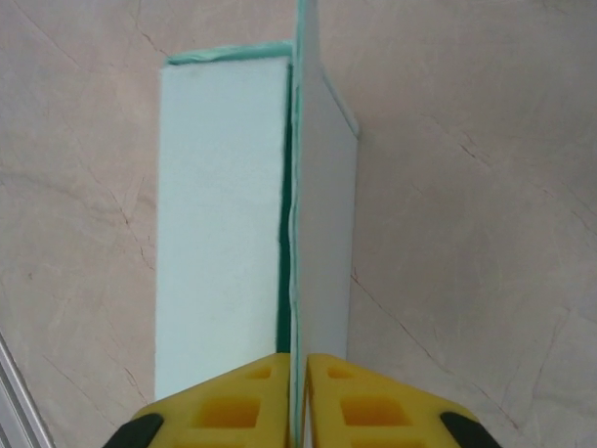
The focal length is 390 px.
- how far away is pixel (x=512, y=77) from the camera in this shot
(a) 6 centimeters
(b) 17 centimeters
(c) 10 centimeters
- (b) 17 centimeters
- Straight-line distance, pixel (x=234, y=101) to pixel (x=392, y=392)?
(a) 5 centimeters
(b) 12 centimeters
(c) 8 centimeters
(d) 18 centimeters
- (c) 8 centimeters
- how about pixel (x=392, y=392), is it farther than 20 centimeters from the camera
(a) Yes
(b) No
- (b) No
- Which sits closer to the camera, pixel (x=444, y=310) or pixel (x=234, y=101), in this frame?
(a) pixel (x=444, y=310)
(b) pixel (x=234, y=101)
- (b) pixel (x=234, y=101)
